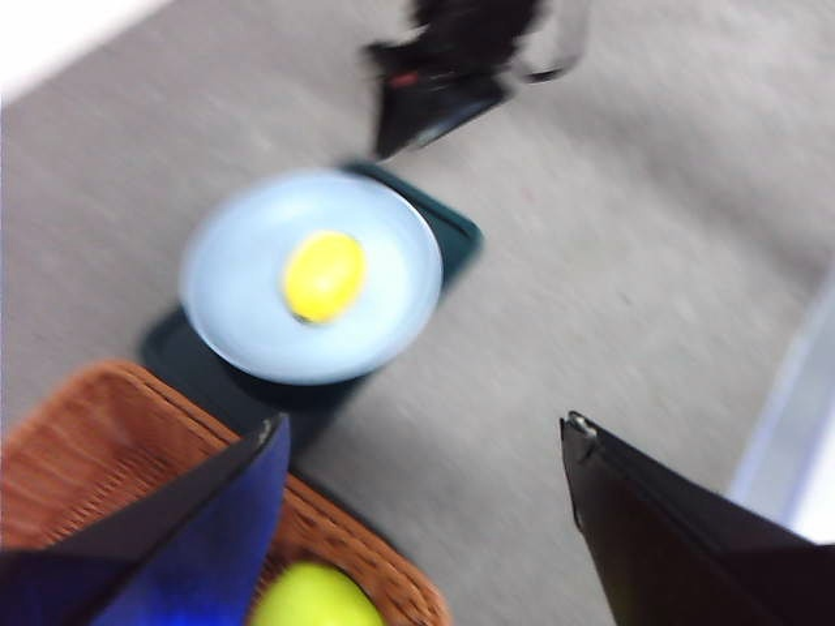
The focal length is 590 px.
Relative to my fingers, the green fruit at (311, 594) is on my left.
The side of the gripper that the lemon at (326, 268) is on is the left.
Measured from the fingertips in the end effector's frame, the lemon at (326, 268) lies 7.5 centimetres left, 5.1 centimetres down and 31.2 centimetres forward.
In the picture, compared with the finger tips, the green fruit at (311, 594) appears lower.
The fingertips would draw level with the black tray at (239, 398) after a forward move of 28.3 centimetres.
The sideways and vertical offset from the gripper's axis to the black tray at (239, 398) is 14.2 centimetres left and 14.6 centimetres down.
